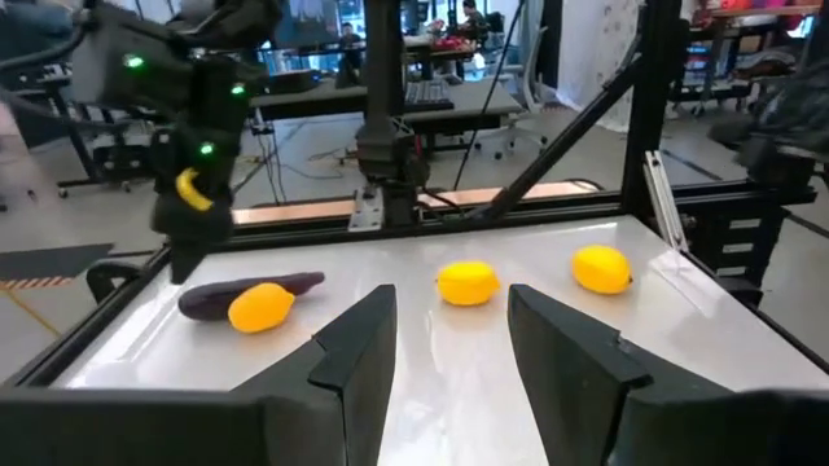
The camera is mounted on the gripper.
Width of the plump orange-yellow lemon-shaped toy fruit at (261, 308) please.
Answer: about 6.8 centimetres
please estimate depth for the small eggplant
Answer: about 48.2 centimetres
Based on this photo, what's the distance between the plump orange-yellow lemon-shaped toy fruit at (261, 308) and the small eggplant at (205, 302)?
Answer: about 7.7 centimetres
